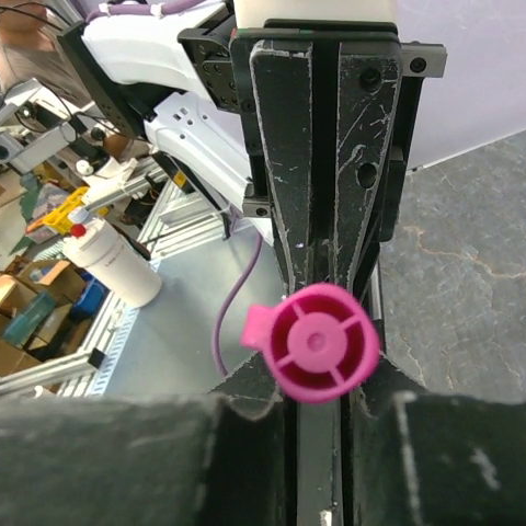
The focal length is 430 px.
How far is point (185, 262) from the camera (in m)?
0.837
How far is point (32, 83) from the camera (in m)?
0.537
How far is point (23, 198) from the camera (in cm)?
385.0
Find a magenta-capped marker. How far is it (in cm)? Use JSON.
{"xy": [318, 340], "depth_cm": 7.1}
